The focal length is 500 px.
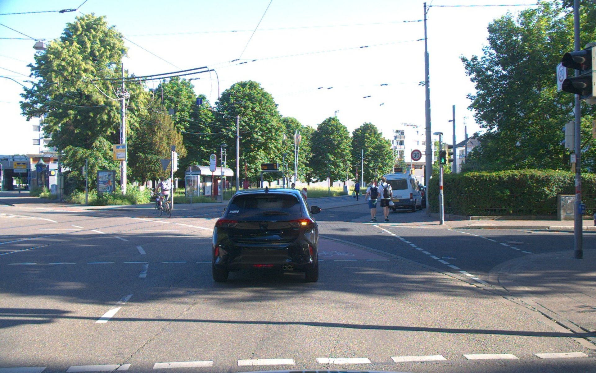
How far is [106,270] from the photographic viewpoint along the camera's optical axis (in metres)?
8.95

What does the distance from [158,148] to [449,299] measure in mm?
43066

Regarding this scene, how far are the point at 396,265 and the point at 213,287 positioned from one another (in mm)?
3802

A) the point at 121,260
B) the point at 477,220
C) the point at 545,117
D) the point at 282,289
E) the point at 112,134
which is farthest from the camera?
the point at 112,134

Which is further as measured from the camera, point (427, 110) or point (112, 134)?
point (112, 134)

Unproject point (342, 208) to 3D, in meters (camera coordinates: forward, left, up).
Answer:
(32.42, -2.59, -1.53)

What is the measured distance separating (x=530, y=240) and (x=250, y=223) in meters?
9.65

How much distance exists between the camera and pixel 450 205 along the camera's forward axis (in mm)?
23030

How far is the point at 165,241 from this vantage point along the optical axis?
1338 cm

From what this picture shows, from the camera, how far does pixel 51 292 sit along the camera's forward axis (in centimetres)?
716

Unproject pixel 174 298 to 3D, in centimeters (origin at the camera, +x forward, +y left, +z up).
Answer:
(692, 177, -151)

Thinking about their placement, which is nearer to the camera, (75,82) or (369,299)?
(369,299)

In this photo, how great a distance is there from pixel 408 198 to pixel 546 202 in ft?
28.1

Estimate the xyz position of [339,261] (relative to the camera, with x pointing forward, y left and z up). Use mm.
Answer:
(10047, -738, -1489)

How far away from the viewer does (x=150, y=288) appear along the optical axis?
733 cm

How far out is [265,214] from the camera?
7404 mm

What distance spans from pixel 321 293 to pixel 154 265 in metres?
3.82

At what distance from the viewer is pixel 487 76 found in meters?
25.5

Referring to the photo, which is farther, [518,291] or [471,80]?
[471,80]

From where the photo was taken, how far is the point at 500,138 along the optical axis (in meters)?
26.6

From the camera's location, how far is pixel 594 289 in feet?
24.1

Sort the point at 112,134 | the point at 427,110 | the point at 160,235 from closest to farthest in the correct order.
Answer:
the point at 160,235, the point at 427,110, the point at 112,134

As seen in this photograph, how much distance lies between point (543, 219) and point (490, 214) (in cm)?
206
